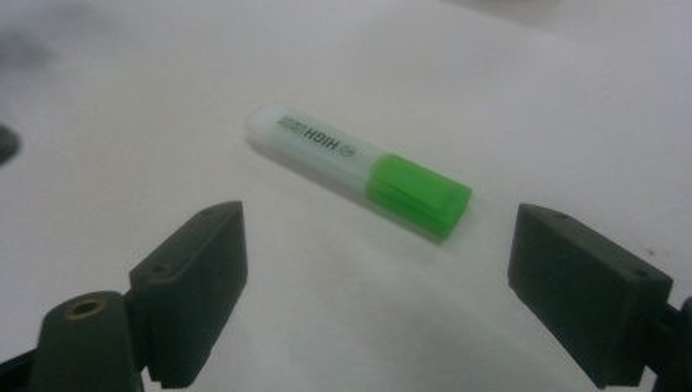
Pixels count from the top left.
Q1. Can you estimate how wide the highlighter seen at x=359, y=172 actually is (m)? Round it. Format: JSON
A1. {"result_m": 0.02}

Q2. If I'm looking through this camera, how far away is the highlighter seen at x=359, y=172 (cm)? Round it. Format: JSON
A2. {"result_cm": 16}

